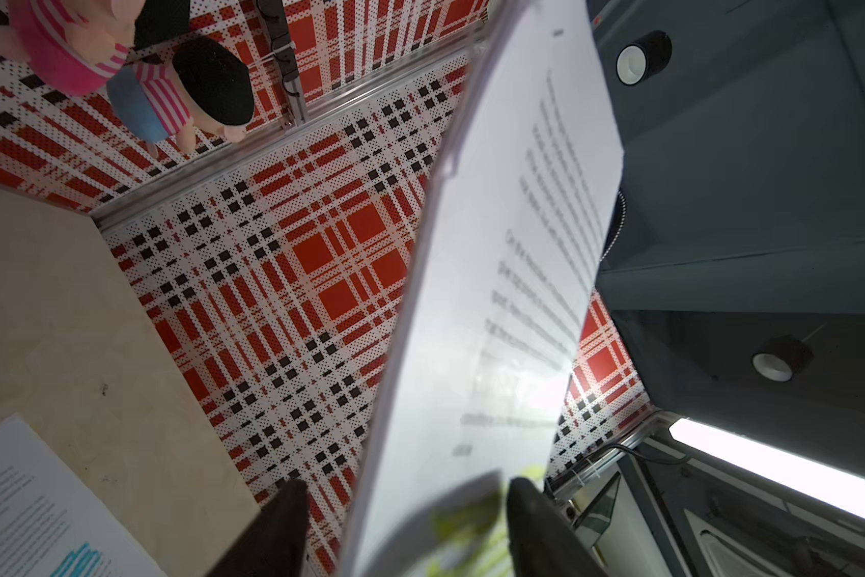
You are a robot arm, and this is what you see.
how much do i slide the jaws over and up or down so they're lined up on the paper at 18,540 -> Left by 34.7cm, down by 22.8cm.
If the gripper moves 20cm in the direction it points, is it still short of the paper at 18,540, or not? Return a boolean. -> False
